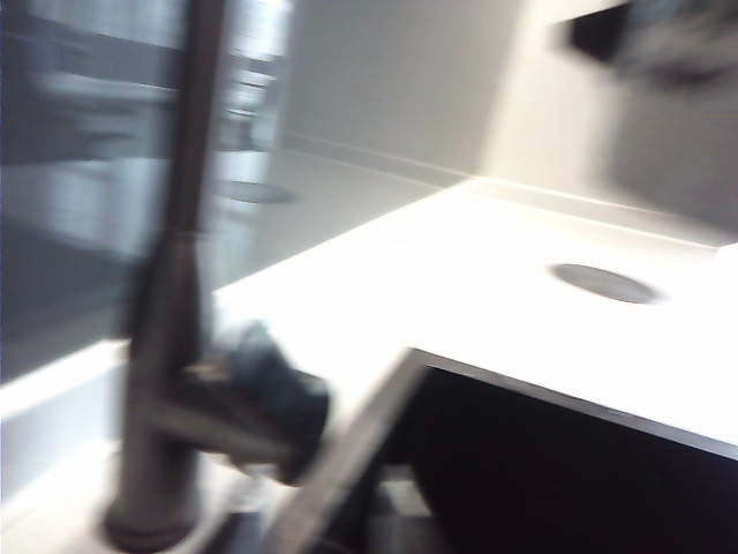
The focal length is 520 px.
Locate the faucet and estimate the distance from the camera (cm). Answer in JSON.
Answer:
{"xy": [185, 231], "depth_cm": 20.5}

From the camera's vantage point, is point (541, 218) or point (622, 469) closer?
point (622, 469)

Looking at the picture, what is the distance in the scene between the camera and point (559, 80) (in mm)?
1189

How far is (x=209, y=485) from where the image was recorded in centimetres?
27.2

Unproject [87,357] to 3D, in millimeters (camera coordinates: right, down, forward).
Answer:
(-155, 42, 280)

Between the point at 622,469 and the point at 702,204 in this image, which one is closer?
the point at 622,469

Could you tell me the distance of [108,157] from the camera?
10.79 inches

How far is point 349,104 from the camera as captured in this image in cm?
55.2

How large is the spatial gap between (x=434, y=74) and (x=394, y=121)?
5.97 inches

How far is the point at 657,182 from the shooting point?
1.168 meters

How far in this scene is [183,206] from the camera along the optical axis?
0.661 feet

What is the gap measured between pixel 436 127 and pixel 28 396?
741mm

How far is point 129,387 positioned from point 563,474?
343 millimetres

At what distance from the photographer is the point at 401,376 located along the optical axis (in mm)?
415

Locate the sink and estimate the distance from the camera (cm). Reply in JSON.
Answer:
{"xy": [554, 473], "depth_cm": 42.3}

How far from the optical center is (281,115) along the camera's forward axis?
43.4 cm

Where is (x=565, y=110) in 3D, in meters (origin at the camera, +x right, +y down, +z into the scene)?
(0.427, -0.384, 1.201)

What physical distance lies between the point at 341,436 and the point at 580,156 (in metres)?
1.083

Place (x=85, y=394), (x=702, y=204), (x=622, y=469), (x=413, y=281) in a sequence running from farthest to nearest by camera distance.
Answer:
(x=702, y=204) → (x=413, y=281) → (x=622, y=469) → (x=85, y=394)

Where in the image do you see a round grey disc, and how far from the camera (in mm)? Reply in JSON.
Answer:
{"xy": [605, 283], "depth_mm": 784}
